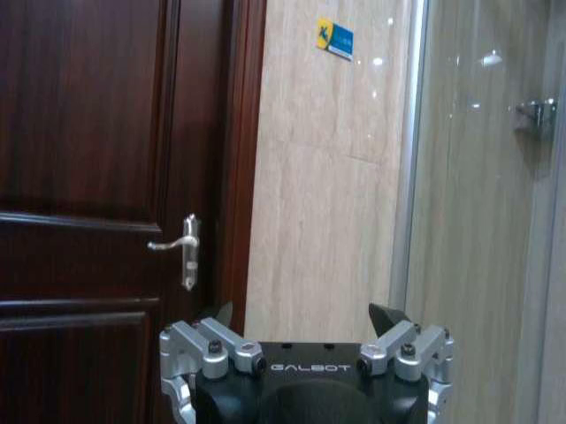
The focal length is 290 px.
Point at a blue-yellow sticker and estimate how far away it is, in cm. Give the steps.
Position in the image: (334, 39)
Edges: (317, 31), (352, 45)
Size in pixels = √((352 - 317)² + (45 - 31)²) = 38 px
Physical size ≈ 11.0 cm
Distance from the camera = focal length × physical size / size in pixels = 290 × 11.0 / 38 = 83.9 cm
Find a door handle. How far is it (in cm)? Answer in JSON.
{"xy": [189, 242], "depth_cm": 69.3}
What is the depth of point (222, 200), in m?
0.675
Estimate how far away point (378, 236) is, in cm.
87.0
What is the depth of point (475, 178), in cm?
104.1
